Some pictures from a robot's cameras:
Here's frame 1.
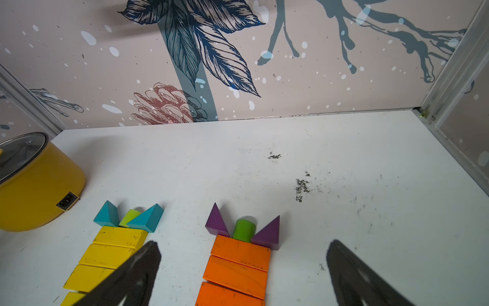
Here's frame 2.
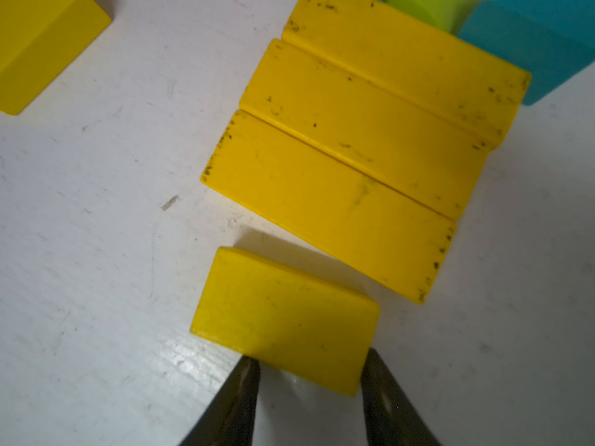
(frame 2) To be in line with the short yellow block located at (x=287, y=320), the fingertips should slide 0.008 meters left.
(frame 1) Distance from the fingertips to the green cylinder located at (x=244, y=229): 0.196 meters.
